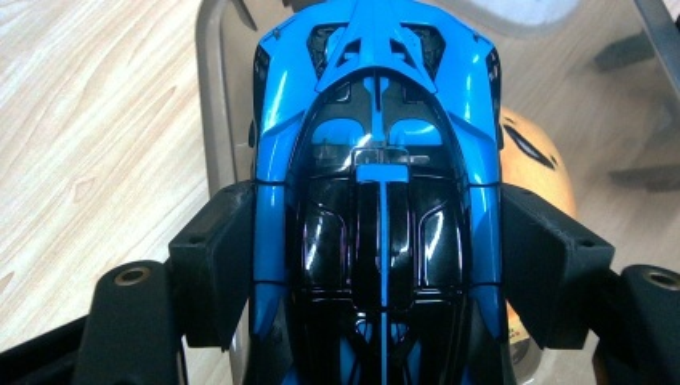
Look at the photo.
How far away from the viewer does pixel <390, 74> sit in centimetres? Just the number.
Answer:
8.5
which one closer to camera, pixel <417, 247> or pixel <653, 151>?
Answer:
pixel <417, 247>
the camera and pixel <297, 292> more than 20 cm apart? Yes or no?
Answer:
No.
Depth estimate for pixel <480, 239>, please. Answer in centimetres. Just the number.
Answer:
8.1
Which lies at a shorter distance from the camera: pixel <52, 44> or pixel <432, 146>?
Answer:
pixel <432, 146>
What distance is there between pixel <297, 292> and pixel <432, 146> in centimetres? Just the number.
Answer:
4.6
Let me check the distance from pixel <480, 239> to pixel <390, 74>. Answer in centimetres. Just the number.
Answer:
4.5
